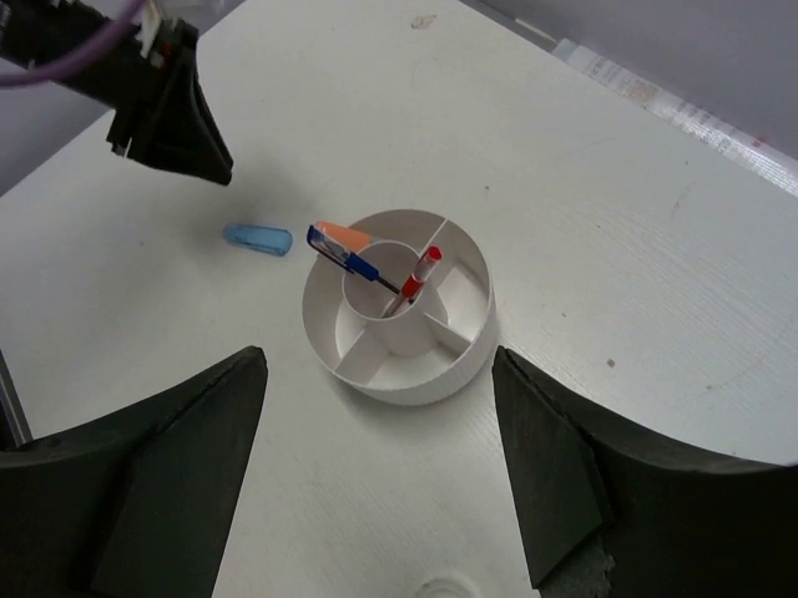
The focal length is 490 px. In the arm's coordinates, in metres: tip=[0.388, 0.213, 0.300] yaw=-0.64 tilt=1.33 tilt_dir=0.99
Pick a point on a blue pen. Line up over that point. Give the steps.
Blue pen: pixel (319, 242)
Spot straight below the gripper: (471, 468)
Offset right in the image ≈ -0.080 m
Offset up in the image ≈ 0.130 m
Image right, in the arm's axes = (cos(yaw), sin(yaw)) = (cos(-0.64), sin(-0.64)) = (0.802, -0.597)
Image up, in the arm's axes = (-sin(yaw), cos(yaw)) = (0.597, 0.802)
Move = offset right × image right + offset up × image up = -0.080 × (0.802, -0.597) + 0.130 × (0.597, 0.802) = (0.013, 0.152) m
Target = tip + move = (0.388, 0.213) + (0.013, 0.152) = (0.401, 0.365) m
Length of the move = √(0.013² + 0.152²) = 0.153 m
Lined up already (within 0.02 m)? 0.153 ≥ 0.02, so no
